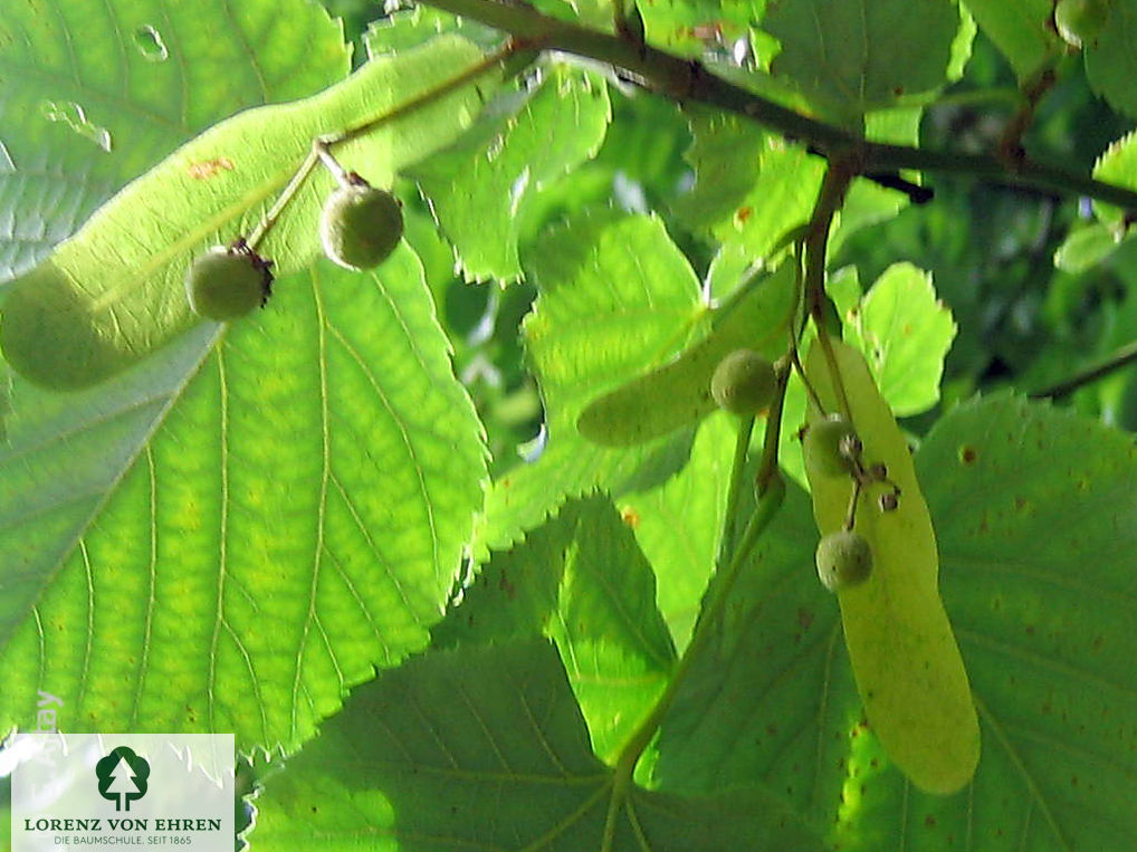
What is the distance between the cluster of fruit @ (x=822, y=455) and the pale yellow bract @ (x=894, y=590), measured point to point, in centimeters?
1.9
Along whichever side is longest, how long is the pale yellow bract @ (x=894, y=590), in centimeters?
5.7
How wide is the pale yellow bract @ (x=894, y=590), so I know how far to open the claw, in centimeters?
1.3
